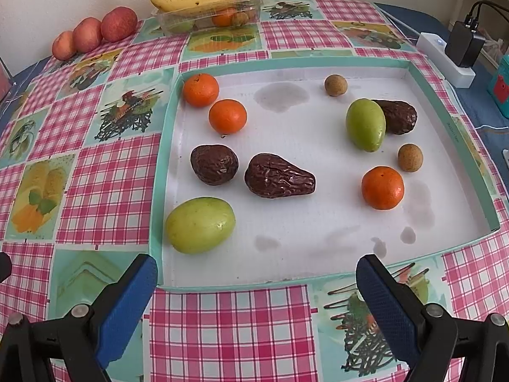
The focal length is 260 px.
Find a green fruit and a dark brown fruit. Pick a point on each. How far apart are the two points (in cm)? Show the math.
Green fruit: pixel (204, 222), depth ≈ 16.9 cm
Dark brown fruit: pixel (271, 176), depth ≈ 18.9 cm
Difference in the image plane ≈ 5.6 cm
Depth difference = 18.9 − 16.9 = 2.0 cm
Distance = √(difference in the image plane² + depth difference²) = √(5.6² + 2.0²) = 5.9 cm
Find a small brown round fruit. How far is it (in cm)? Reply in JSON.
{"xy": [410, 157], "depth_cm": 19.9}
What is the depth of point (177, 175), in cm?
22.8
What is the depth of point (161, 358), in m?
0.151
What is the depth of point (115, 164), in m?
0.246
